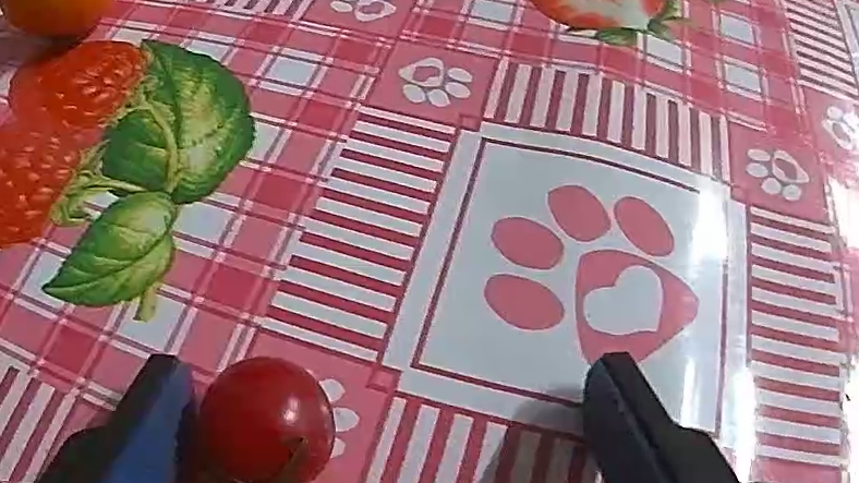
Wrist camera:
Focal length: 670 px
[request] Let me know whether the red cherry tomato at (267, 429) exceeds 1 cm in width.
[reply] Yes
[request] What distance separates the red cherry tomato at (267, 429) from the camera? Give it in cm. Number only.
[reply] 10.2
